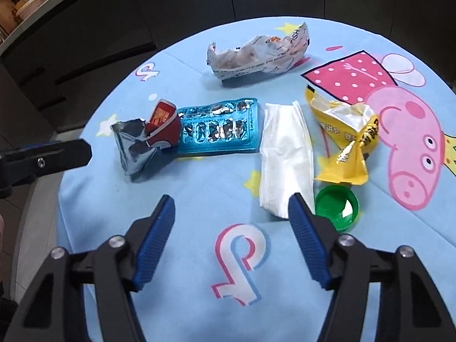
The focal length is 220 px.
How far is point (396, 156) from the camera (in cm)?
17.0
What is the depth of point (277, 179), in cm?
16.7
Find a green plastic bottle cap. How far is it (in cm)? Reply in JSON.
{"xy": [336, 205], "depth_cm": 15.6}
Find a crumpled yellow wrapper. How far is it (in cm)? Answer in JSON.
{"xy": [346, 135], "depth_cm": 17.0}
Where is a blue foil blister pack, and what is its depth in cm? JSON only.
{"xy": [219, 126], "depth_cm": 21.3}
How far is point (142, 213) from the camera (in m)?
0.184
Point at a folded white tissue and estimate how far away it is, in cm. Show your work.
Pixel: (284, 155)
Edges: (260, 159), (313, 159)
Span in pixels = 313 - 260 = 53 px
True span: about 4.5 cm
Depth = focal length * true span / span in pixels = 220 * 4.5 / 53 = 18.7 cm
